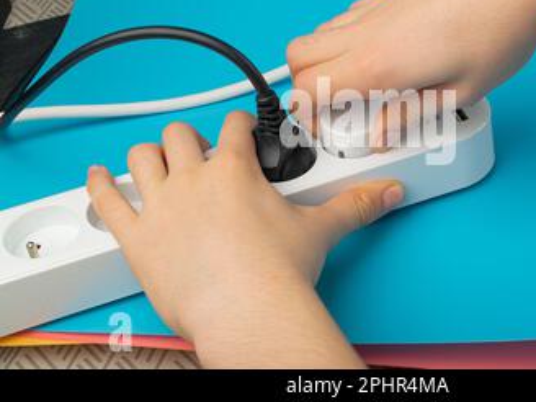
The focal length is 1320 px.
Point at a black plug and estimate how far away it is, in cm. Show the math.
Location: (280, 142)
Edge pixels: (262, 95), (293, 178)
Apparent size = sqrt((293 - 262)^2 + (178 - 95)^2) = 89 px
Physical size: about 5.2 cm
Distance from the camera = focal length * physical size / apparent size = 1320 * 5.2 / 89 = 77.1 cm
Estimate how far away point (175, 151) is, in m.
0.768
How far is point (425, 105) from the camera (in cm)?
75.4
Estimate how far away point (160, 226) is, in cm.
73.0
